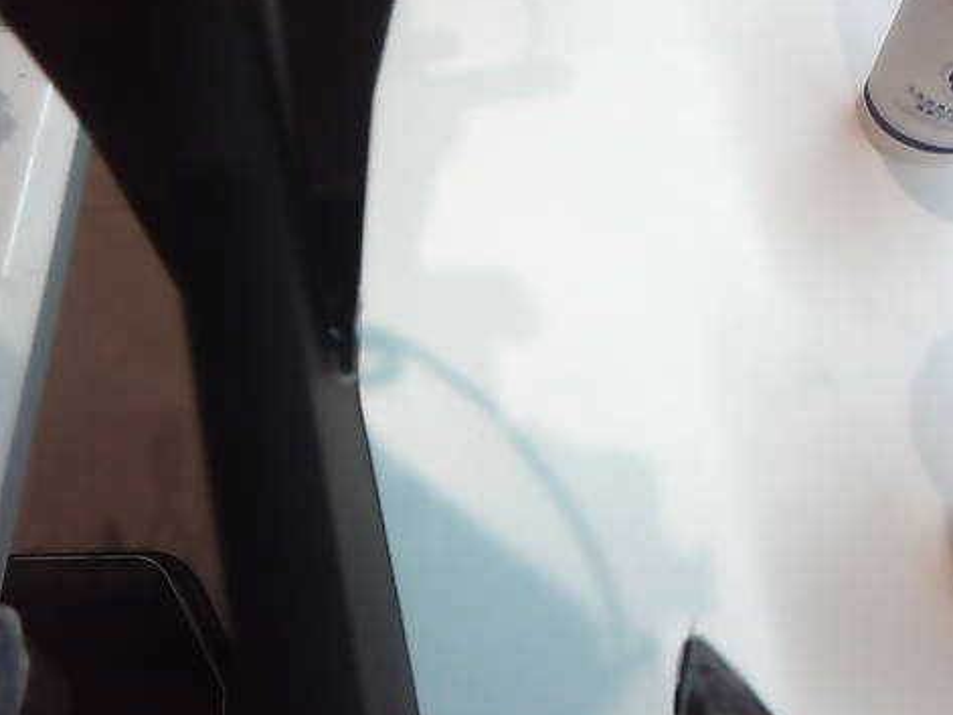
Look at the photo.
The approach depth from the fingertips to the phone located at (x=288, y=201) is about 2.1 cm.
Aligning the fingers with the phone located at (x=288, y=201), as seen in the wrist camera, takes a vertical move of 4.0 cm up.
With respect to the gripper tips, the lateral displacement of the phone located at (x=288, y=201) is 0.6 cm to the left.
